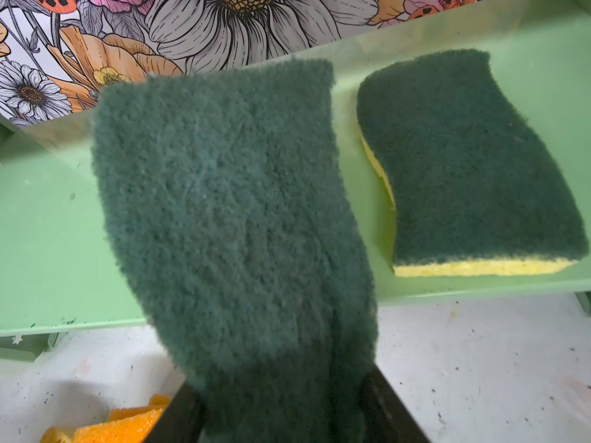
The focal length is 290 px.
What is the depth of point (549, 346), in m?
0.20
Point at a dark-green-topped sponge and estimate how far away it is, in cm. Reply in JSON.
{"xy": [484, 205], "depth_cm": 11.5}
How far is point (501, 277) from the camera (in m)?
0.12
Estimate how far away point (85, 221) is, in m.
0.21
